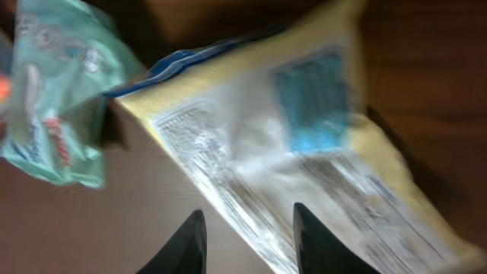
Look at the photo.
The forward offset of the snack bag located at (256, 119) from the gripper's fingertips along the gripper's axis is 0.06 meters.
The forward offset of the mint-green packet from the gripper's fingertips along the gripper's axis is 0.06 meters.
Aligning the claw with the mint-green packet in the gripper's own frame takes 0.09 meters left and 0.05 meters up.
